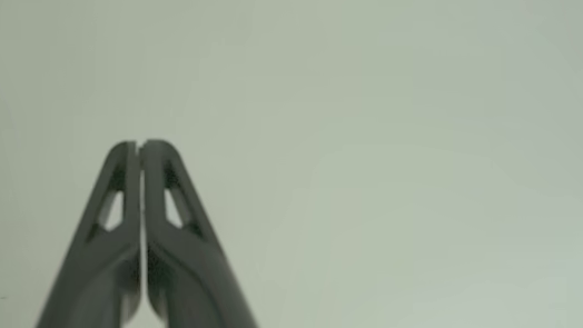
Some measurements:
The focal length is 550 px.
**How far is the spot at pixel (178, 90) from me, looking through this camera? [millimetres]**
703 mm

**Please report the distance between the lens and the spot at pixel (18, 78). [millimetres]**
642 mm

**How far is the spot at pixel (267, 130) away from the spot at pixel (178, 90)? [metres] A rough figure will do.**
0.14 m

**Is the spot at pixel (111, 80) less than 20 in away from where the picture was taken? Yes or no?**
No

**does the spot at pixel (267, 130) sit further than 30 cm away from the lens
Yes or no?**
Yes

